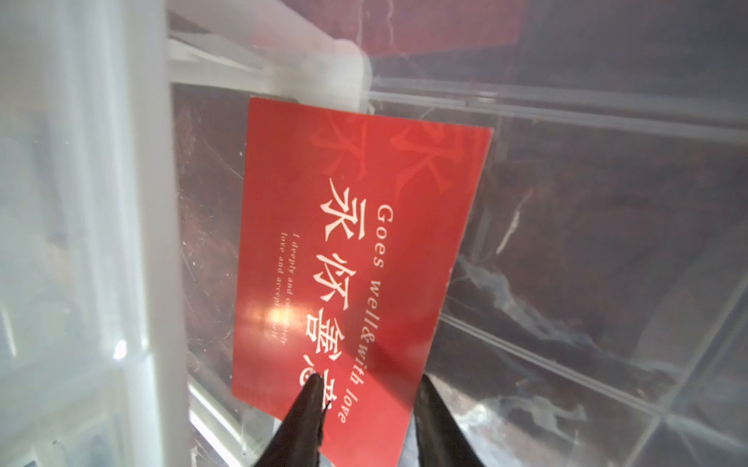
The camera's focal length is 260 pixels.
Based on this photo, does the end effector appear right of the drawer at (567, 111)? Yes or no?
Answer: No.
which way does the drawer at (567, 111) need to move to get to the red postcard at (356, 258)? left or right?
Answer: Left.
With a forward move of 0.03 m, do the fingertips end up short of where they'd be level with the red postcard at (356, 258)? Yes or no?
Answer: No.
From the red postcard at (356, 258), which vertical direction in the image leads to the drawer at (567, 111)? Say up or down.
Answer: Up.
